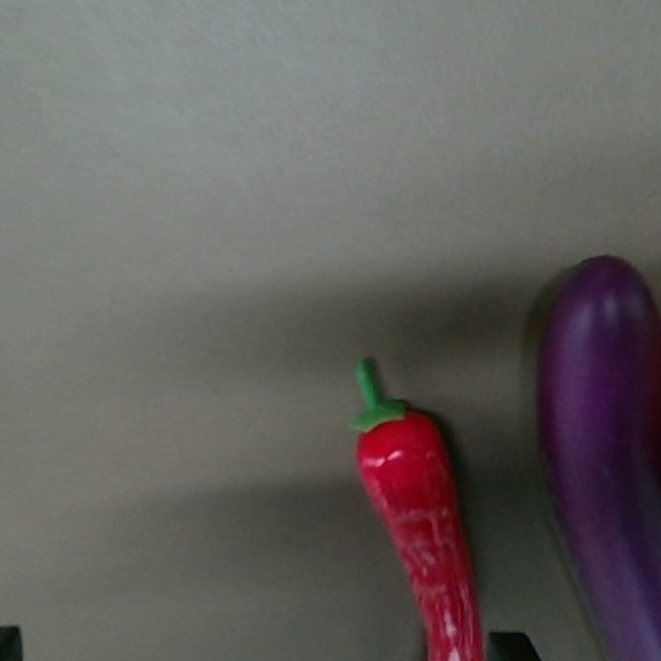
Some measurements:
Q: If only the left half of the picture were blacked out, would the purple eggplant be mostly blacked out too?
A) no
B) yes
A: A
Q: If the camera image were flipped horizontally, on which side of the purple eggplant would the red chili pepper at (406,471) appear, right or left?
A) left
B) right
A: B
